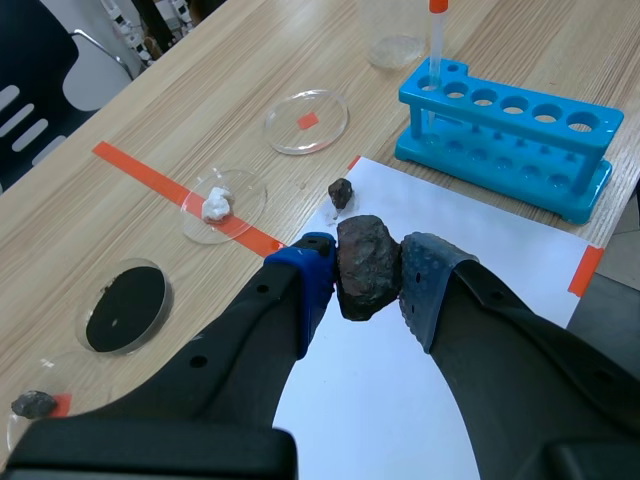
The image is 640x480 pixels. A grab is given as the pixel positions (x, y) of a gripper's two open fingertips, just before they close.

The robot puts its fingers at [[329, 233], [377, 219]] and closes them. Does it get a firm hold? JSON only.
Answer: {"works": false, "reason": "misses"}

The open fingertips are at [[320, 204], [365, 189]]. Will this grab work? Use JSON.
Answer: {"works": true}

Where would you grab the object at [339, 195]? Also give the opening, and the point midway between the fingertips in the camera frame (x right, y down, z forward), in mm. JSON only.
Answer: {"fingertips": [[319, 204], [365, 190]], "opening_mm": 42, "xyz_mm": [16, -44, 347]}

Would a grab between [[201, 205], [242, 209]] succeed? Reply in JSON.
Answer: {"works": true}

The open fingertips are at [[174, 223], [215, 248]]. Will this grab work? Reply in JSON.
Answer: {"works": false, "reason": "misses"}

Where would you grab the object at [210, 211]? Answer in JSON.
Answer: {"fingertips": [[201, 195], [242, 219]]}

